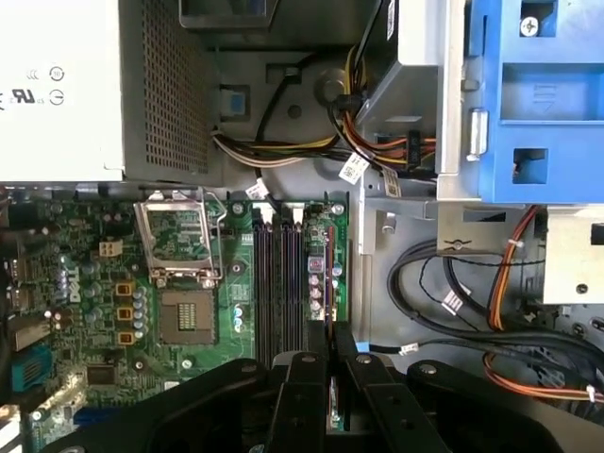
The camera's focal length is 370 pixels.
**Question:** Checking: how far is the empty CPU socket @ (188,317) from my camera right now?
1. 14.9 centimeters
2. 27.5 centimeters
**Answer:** 2

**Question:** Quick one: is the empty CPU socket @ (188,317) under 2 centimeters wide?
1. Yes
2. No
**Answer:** 2

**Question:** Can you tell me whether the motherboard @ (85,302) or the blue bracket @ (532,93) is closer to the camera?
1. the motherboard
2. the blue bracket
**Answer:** 2

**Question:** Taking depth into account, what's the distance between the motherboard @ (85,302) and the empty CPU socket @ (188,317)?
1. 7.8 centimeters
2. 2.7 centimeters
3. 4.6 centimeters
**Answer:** 1

